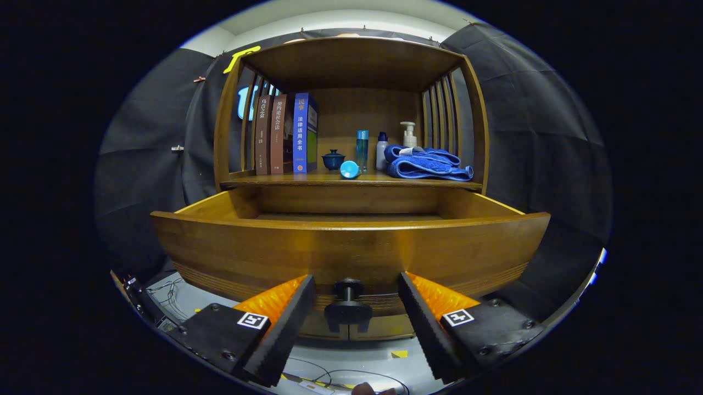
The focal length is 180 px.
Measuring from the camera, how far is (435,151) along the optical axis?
349mm

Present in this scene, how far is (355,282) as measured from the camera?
145mm

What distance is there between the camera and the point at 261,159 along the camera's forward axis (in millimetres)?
420

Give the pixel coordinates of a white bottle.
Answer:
[381,152]

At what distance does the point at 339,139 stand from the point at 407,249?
21.92 inches

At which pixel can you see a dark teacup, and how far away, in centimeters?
(333,159), 50.0 centimeters

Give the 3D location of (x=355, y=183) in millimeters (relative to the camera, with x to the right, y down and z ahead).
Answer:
(0, -40, 293)

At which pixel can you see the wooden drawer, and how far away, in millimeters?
[351,249], 140 millimeters

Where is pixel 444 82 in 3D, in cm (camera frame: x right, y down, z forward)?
(25.6, -40.3, 34.7)

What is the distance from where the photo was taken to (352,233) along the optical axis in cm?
13.6

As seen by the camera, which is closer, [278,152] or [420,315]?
[420,315]

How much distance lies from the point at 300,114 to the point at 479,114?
43.6cm

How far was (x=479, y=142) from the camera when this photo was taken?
10.81 inches

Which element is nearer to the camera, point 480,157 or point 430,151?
point 480,157

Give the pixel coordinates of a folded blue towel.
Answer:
[425, 163]

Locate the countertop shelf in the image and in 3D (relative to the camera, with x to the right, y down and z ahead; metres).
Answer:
(307, 178), at (-0.088, -0.056, 0.322)

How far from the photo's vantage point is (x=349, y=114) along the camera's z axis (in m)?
0.57

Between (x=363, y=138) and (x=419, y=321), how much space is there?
0.52m

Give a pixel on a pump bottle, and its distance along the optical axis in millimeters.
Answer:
(408, 134), 501 millimeters

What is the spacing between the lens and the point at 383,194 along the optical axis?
1.386 ft

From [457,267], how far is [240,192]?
398mm

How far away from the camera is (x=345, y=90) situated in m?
0.54

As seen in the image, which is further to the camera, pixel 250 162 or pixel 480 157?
pixel 250 162
